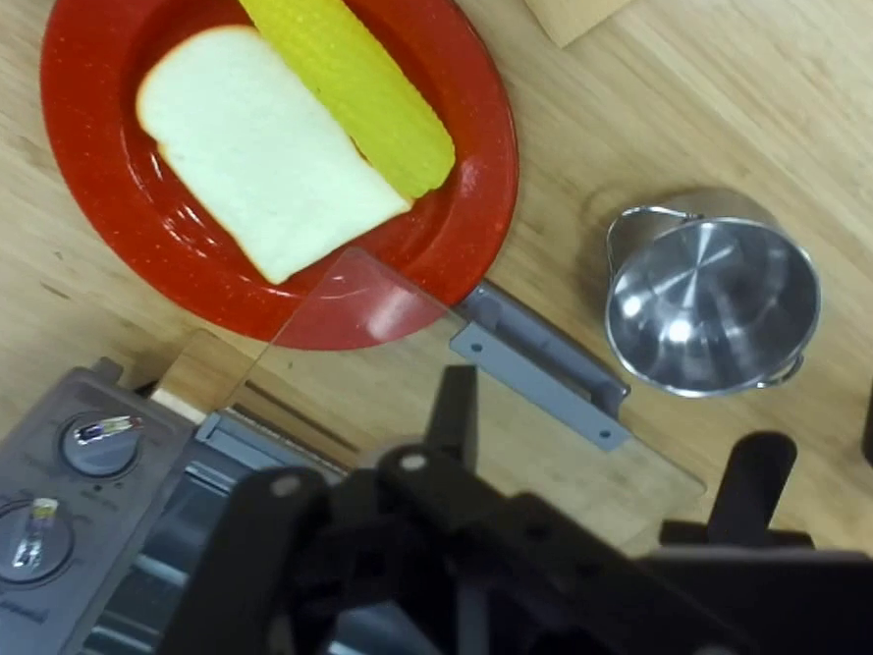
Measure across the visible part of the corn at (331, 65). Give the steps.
Physical size ≈ 3.9 cm
Endpoints: (306, 87), (369, 33)
Size in pixels = √((369 − 306)² + (87 − 33)²) = 83 px
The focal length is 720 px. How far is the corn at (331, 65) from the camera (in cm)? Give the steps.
Distance = focal length × physical size ÷ size in pixels = 720 × 3.9 ÷ 83 = 33.8 cm
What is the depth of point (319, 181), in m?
0.404
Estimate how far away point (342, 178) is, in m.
0.403
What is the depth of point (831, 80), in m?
0.383
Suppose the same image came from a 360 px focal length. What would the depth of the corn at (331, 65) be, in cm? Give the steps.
Distance = focal length × physical size ÷ size in pixels = 360 × 3.9 ÷ 83 = 16.9 cm
